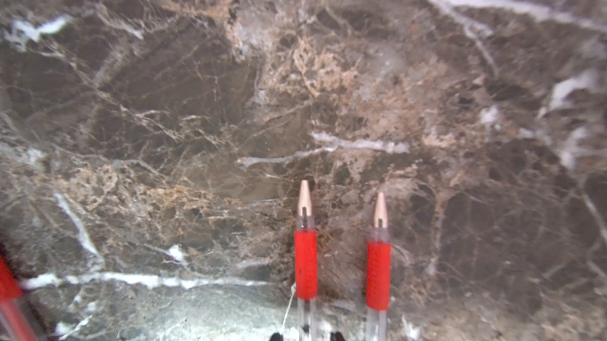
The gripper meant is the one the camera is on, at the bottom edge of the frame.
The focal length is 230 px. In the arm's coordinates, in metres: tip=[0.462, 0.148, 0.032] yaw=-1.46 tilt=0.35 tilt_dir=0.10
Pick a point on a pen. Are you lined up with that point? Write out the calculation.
Pen: at (378, 282)
Spot straight below the gripper: (305, 301)
Gap right in the image ≈ 0.034 m
Gap up in the image ≈ 0.013 m
Image right, in the arm's axes = (cos(yaw), sin(yaw)) = (cos(-1.46), sin(-1.46)) = (0.111, -0.994)
Image up, in the arm's axes = (-sin(yaw), cos(yaw)) = (0.994, 0.111)
Move = gap right × image right + gap up × image up = 0.034 × (0.111, -0.994) + 0.013 × (0.994, 0.111) = (0.017, -0.032) m
Target = tip + move = (0.462, 0.148) + (0.017, -0.032) = (0.479, 0.116) m
Distance to move = √(0.017² + (-0.032)²) = 0.036 m
Lined up (within 0.02 m)? 0.036 ≥ 0.02, so no
